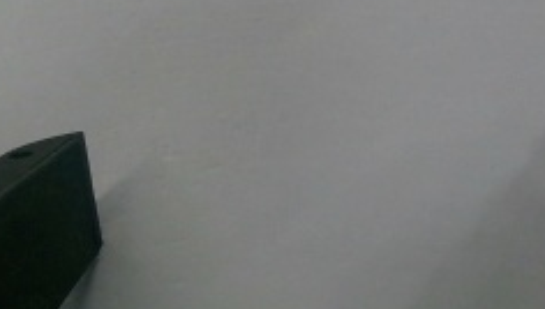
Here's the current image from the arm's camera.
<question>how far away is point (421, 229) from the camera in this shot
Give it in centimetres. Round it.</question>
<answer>The camera is 10 centimetres from point (421, 229).</answer>
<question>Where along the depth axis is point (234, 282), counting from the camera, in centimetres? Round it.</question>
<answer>Roughly 9 centimetres.</answer>
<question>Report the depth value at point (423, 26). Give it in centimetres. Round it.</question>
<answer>Roughly 12 centimetres.</answer>
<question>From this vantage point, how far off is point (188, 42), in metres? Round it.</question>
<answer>Point (188, 42) sits about 0.12 metres away.</answer>
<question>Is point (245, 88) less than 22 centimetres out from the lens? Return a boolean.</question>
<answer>true</answer>
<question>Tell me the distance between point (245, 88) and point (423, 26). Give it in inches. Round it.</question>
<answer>approx 2 inches</answer>
